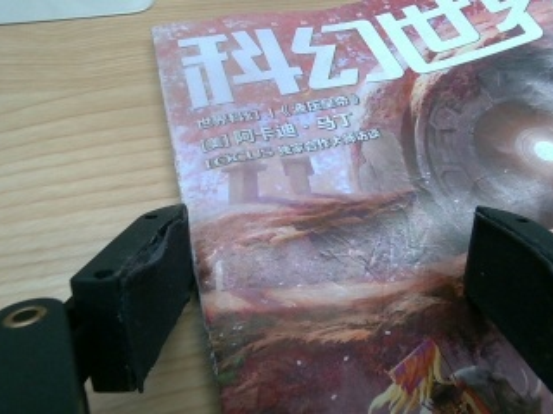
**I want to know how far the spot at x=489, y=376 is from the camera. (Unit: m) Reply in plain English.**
Relative to the camera, the spot at x=489, y=376 sits at a depth of 0.081 m.

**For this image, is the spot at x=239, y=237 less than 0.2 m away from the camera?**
Yes.

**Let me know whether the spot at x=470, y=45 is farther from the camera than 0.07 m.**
Yes.

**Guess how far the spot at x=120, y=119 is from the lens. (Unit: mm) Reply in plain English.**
The depth of the spot at x=120, y=119 is 136 mm.

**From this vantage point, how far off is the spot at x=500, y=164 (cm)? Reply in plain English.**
The distance between the lens and the spot at x=500, y=164 is 11.2 cm.

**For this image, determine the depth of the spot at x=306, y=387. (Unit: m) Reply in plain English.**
From the viewpoint of this photo, the spot at x=306, y=387 is 0.080 m away.

